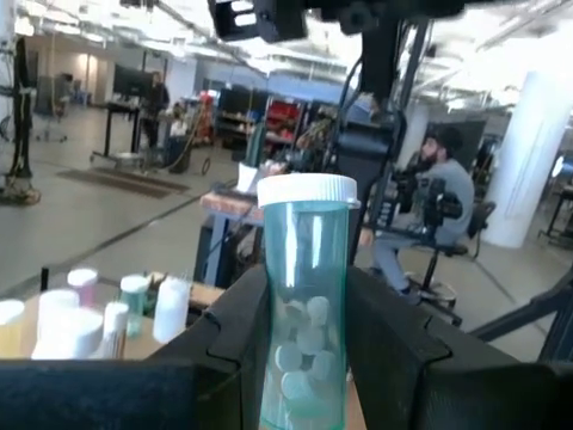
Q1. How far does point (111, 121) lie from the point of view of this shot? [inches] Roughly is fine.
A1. The depth of point (111, 121) is 204 inches.

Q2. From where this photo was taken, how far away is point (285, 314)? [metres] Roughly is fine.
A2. The camera is separated from point (285, 314) by 0.09 metres.

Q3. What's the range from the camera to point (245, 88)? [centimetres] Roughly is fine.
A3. From the viewpoint of this photo, point (245, 88) is 497 centimetres away.

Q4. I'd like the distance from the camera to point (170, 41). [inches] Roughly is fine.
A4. Point (170, 41) has a depth from the camera of 190 inches.

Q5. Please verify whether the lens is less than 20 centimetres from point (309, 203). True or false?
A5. True.

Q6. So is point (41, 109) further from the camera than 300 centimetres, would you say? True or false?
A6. True.

